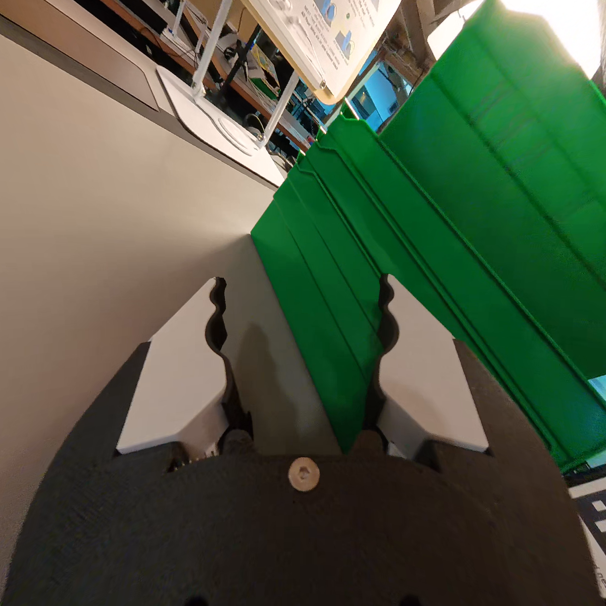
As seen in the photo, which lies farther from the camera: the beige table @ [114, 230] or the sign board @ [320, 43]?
The sign board.

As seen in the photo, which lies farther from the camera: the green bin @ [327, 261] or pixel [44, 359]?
The green bin @ [327, 261].

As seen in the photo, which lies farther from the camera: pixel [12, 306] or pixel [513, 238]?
Pixel [513, 238].

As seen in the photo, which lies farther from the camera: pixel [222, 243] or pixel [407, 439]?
Pixel [222, 243].

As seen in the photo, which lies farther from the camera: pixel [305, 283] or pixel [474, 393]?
Pixel [305, 283].

